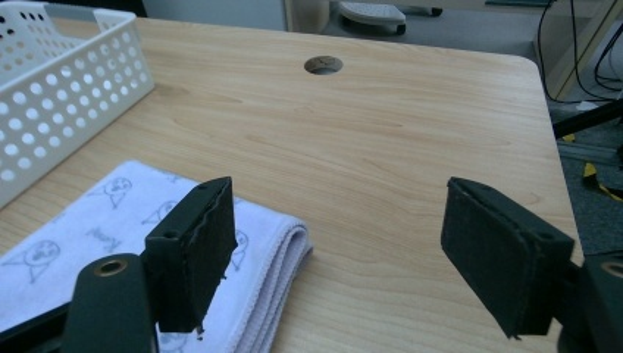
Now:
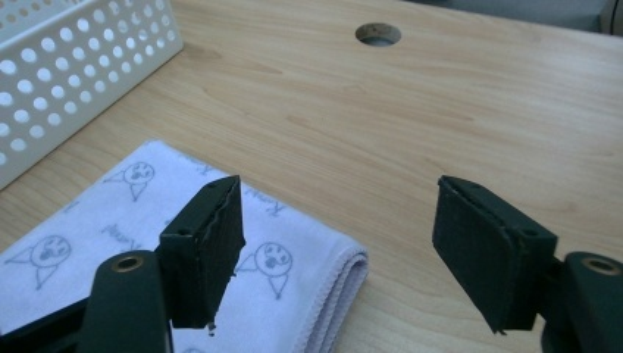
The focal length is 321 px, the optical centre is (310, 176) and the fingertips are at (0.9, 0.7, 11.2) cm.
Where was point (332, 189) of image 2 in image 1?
[285, 189]
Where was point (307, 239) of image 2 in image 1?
[260, 221]
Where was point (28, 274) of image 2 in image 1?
[23, 272]
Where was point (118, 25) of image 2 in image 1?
[96, 70]
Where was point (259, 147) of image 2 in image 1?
[222, 162]
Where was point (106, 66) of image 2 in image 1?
[86, 105]
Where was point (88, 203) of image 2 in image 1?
[75, 213]
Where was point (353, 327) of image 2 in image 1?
[301, 292]
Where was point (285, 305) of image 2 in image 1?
[242, 274]
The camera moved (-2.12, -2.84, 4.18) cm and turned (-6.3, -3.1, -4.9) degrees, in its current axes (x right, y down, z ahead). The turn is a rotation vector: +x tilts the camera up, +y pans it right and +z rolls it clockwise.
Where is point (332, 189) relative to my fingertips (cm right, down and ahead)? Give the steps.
Match in image 1: (285, 189)
Lens distortion: small
Without the rotation = (285, 189) rotated by (6.3, 3.1, 4.9) degrees = (303, 152)
Parallax in y = 152 - 189 = -37 px
Pixels from centre = 152 - 176 = -24 px
Depth = (focal length · move down - pixels from centre · move ahead) / parallax = (321 · (-2.84) - (-24) · 4.18) / (-37) = (-911.64 - (-100.32)) / (-37) = -811.32 / (-37) = 21.9 cm
Right of the camera = (x - centre x) · depth / focal length = (332 - 310) · 21.9 / 321 = 1.5 cm
Down from the camera = (y - centre y) · depth / focal length = (189 - 176) · 21.9 / 321 = 0.9 cm
From the fingertips = (right, down, depth) - fingertips = (1.5, 0.9, 21.9) - (0.9, 0.7, 11.2) = (0.6, 0.2, 10.7) cm
If I closed now, would that point be between the fingertips? no
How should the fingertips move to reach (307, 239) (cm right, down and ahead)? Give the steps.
Match in image 1: (260, 221)
Lens distortion: small
Without the rotation = (260, 221) rotated by (6.3, 3.1, 4.9) degrees = (276, 182)
Parallax in y = 182 - 239 = -57 px
Pixels from centre = 182 - 176 = 6 px
Depth = (focal length · move down - pixels from centre · move ahead) / parallax = (321 · (-2.84) - 6 · 4.18) / (-57) = (-911.64 - 25.08) / (-57) = -936.72 / (-57) = 16.4 cm
Right of the camera = (x - centre x) · depth / focal length = (307 - 310) · 16.4 / 321 = -0.2 cm
Down from the camera = (y - centre y) · depth / focal length = (239 - 176) · 16.4 / 321 = 3.2 cm
From the fingertips = (right, down, depth) - fingertips = (-0.2, 3.2, 16.4) - (0.9, 0.7, 11.2) = (-1.1, 2.5, 5.2) cm
If I closed now, would that point be between the fingertips? no
